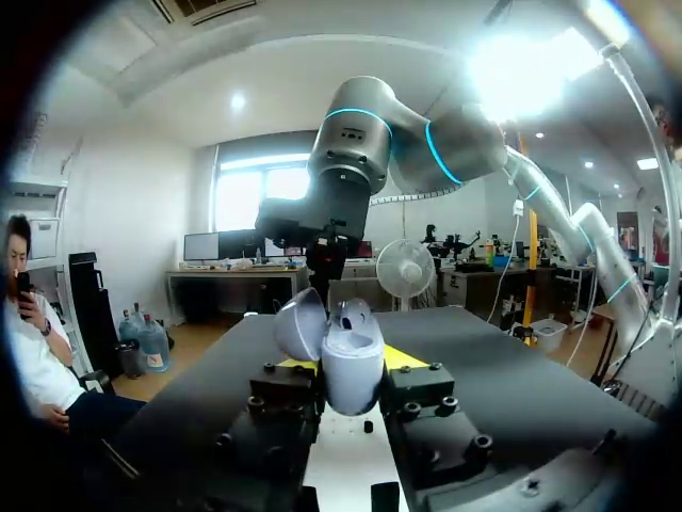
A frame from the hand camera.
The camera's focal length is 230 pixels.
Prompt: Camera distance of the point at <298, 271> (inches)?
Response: 84 inches

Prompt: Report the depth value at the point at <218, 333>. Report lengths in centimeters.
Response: 206 centimeters

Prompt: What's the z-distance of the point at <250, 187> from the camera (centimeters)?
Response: 275 centimeters

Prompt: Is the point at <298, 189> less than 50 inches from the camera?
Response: no

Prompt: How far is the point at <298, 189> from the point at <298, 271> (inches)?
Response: 49 inches

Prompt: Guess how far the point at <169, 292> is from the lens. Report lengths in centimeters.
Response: 204 centimeters

